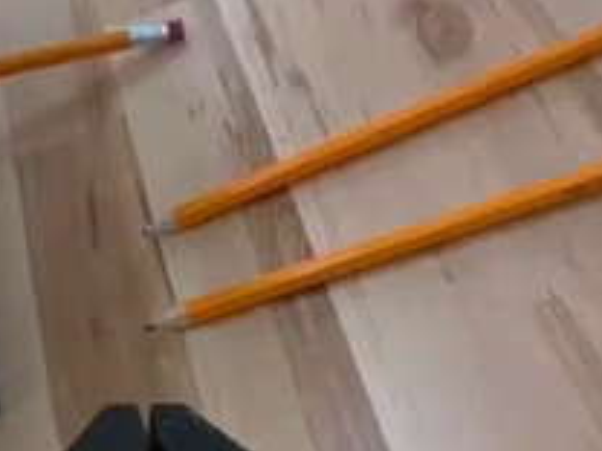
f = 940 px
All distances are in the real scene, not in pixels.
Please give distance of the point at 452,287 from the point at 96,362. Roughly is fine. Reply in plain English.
It comes to 0.11 metres.

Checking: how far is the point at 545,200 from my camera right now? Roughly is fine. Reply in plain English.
Around 0.29 metres.

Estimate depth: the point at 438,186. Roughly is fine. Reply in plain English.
Around 0.30 metres.

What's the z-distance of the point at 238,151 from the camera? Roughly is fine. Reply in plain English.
Approximately 0.32 metres.

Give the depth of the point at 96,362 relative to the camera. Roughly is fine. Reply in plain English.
Around 0.28 metres.

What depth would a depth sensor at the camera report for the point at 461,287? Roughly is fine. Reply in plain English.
About 0.28 metres from the camera.

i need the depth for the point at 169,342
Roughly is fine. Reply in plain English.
It's roughly 0.28 metres from the lens.

